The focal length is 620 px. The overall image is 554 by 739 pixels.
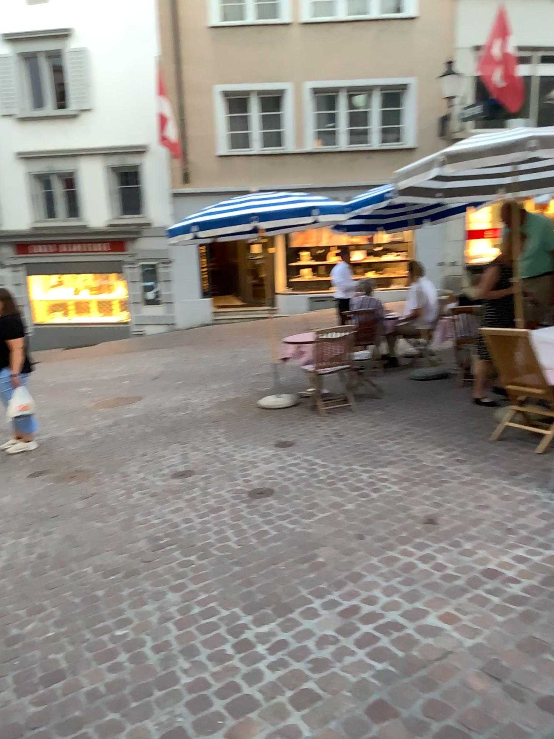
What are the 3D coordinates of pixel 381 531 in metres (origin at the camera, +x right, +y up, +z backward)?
(0.58, -0.93, -3.38)

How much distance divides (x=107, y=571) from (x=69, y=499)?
1.37m

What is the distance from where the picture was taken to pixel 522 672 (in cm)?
212

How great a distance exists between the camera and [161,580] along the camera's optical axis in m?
3.10

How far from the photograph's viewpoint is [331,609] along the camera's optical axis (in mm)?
2654

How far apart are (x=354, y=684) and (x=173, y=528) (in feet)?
6.00

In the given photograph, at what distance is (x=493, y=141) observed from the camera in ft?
14.0

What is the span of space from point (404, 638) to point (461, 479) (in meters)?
1.84

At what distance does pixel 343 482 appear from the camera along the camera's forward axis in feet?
13.9

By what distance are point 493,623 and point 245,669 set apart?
0.98 m

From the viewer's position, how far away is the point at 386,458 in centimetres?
460

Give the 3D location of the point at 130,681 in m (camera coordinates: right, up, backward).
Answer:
(-0.55, -1.21, -2.33)

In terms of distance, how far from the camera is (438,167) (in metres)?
4.56

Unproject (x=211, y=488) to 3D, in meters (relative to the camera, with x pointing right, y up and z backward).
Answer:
(-0.46, -0.90, -4.39)

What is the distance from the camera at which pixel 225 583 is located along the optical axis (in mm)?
3002

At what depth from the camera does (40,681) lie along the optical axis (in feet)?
7.86

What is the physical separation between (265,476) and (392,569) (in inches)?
66.7
